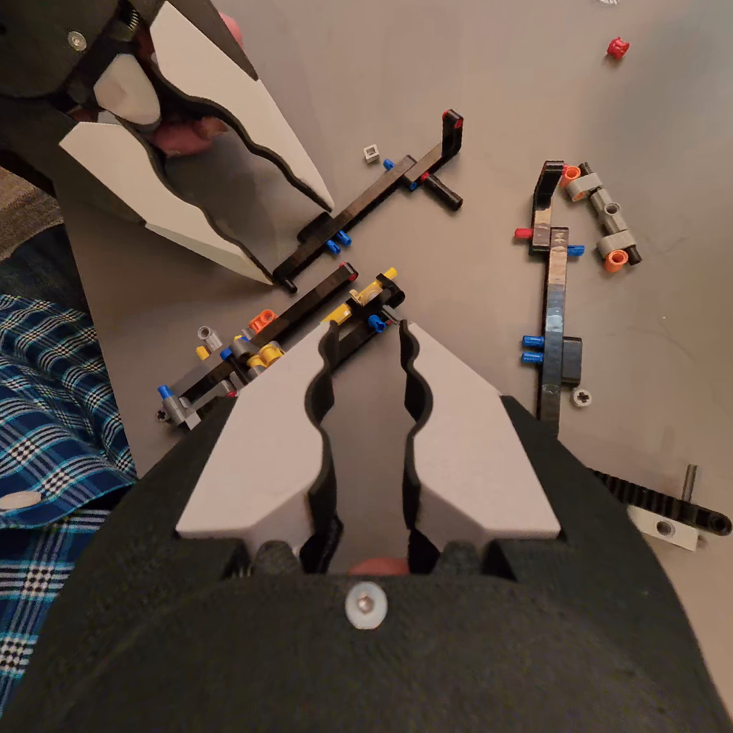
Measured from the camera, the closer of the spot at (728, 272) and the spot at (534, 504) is the spot at (534, 504).
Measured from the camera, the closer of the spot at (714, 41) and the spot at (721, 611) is the spot at (721, 611).
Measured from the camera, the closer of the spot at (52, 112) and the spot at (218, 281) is the spot at (52, 112).
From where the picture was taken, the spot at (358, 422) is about 178 mm away.
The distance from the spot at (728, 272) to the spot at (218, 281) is 259 mm.
